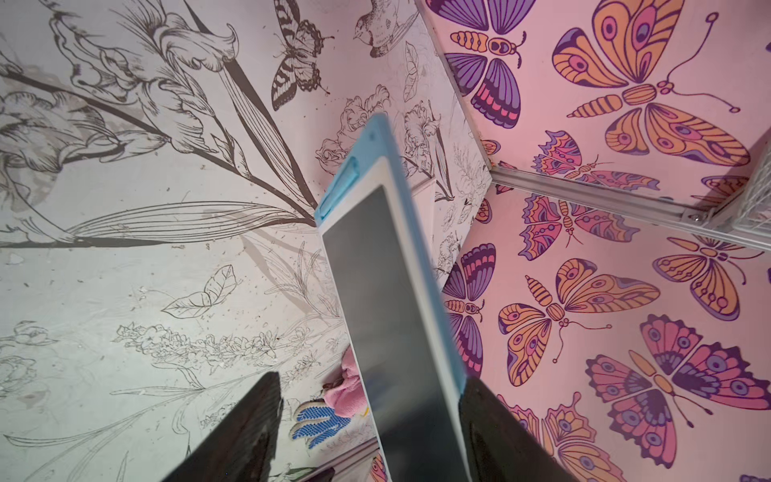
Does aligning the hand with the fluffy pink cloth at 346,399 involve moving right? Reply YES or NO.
NO

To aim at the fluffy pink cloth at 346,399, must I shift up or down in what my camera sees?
Direction: down.

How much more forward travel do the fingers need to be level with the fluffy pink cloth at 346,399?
Approximately 22.5 cm.

